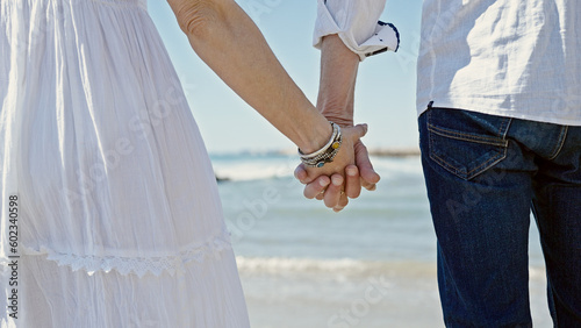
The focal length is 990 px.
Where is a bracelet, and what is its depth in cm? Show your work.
Position in the image: (324, 150)
Opposite edges: (306, 165), (341, 134)
Span in pixels = sqrt((341 - 306)**2 + (165 - 134)**2) = 47 px
True span ~ 6.3 cm
Depth = focal length * true span / span in pixels = 990 * 6.3 / 47 = 132.7 cm
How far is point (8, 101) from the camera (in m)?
1.030
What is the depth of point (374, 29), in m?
1.393
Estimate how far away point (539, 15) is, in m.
1.097
